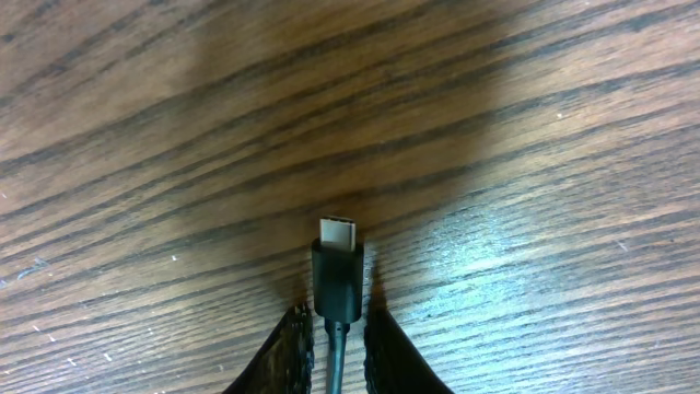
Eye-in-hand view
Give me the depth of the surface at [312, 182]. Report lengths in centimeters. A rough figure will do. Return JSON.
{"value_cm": 8}

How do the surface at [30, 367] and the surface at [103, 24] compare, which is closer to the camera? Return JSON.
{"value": "surface at [103, 24]"}

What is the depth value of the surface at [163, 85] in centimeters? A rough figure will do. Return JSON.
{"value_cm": 7}

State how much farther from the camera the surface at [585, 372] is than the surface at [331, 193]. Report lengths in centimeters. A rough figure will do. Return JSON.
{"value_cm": 2}

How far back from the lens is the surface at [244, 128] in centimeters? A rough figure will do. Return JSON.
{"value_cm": 7}

